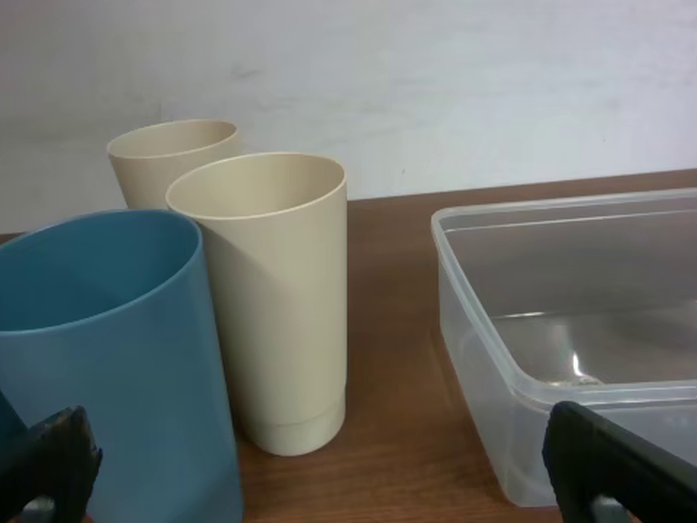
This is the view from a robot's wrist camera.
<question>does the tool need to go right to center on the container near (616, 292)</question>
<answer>yes</answer>
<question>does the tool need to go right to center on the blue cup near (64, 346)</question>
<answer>no</answer>
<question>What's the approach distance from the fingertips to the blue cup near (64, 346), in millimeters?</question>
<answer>59 millimeters</answer>
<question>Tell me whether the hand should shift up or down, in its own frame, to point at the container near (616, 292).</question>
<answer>down</answer>
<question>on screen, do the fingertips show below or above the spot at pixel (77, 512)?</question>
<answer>above</answer>
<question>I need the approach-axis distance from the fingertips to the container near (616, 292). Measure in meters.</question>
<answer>0.26 meters</answer>
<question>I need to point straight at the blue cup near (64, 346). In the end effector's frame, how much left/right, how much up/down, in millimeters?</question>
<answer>left: 88 millimeters, down: 23 millimeters</answer>
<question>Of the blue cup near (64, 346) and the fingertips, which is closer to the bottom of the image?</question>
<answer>the fingertips</answer>
